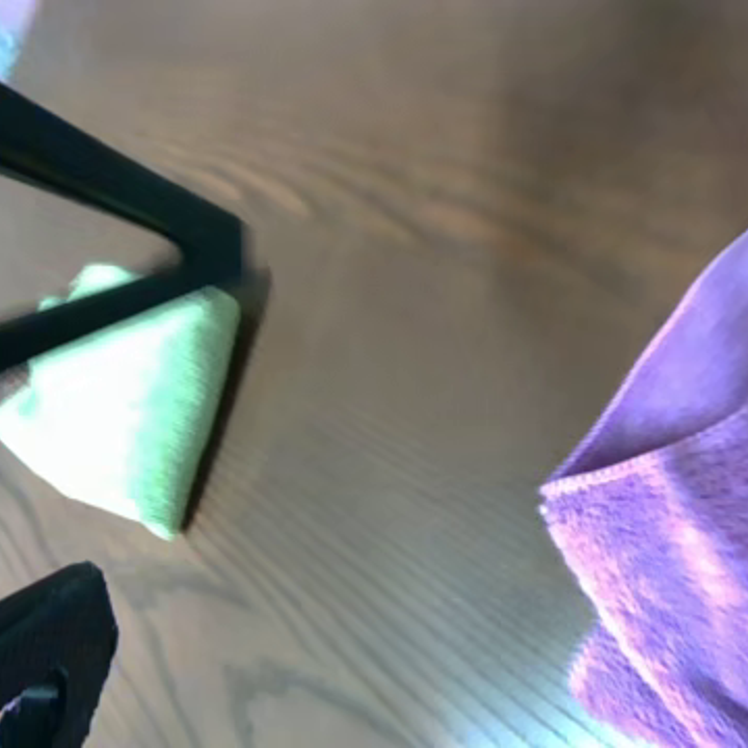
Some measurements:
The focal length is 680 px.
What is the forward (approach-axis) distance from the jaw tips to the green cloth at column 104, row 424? Close to 0.220 meters.
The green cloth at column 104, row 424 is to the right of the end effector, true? no
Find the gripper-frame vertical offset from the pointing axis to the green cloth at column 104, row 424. The gripper should go 0.092 meters down.
